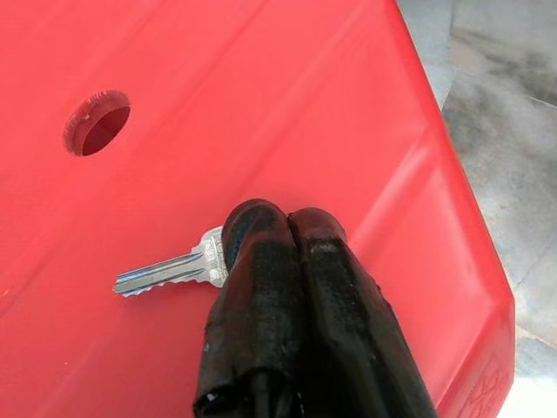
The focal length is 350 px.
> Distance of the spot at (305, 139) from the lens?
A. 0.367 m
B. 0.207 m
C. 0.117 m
C
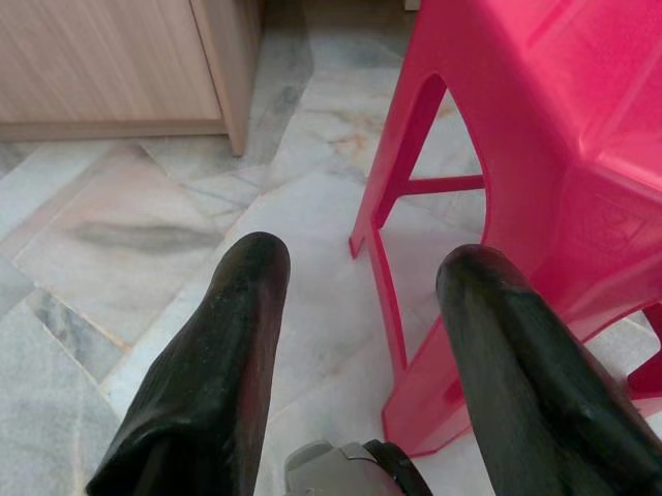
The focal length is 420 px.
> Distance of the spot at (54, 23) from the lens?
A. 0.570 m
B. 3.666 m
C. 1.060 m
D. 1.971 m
A
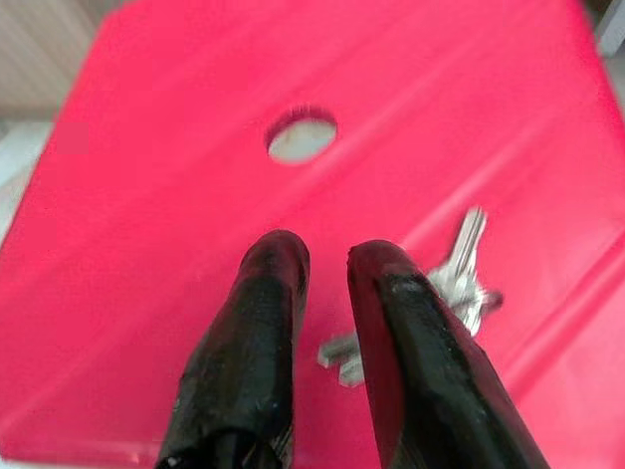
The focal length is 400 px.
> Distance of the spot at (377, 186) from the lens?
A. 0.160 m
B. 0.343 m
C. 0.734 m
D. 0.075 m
A
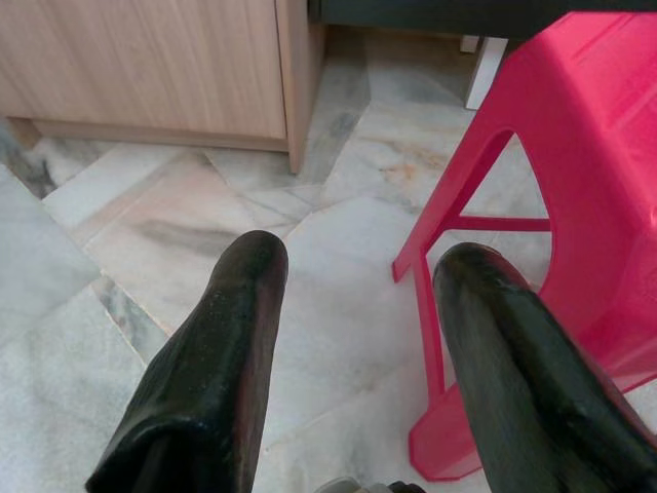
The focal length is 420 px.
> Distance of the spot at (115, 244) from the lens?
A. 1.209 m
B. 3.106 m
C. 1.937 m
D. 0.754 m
D
